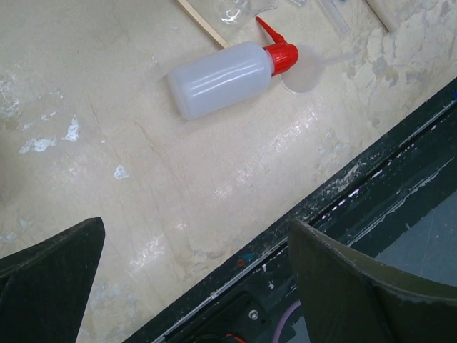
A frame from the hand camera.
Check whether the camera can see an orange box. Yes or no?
no
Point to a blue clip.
not visible
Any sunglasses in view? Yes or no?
no
Can you see the squeeze bottle? Yes or no?
yes
